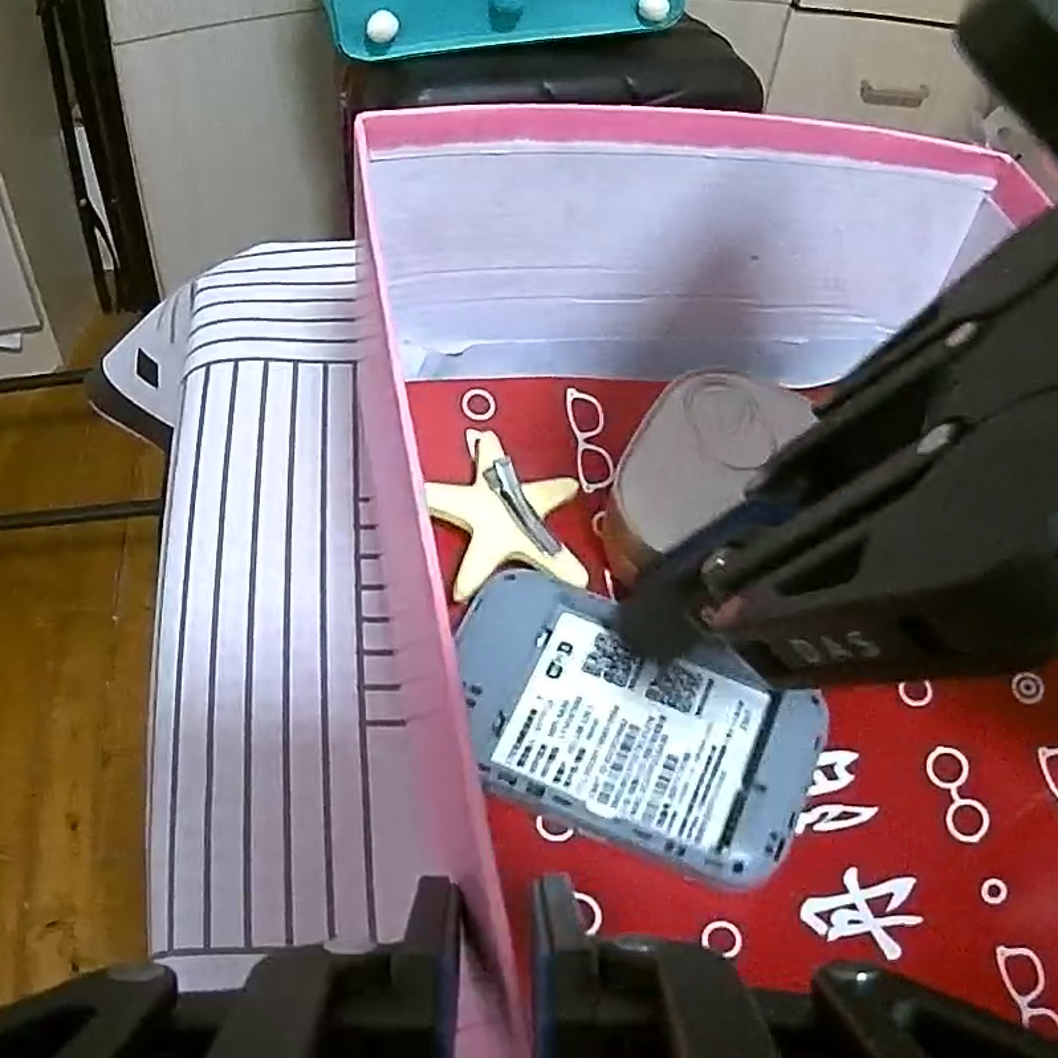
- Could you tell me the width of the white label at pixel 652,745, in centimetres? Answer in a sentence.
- The real width of the white label at pixel 652,745 is roughly 6.0cm.
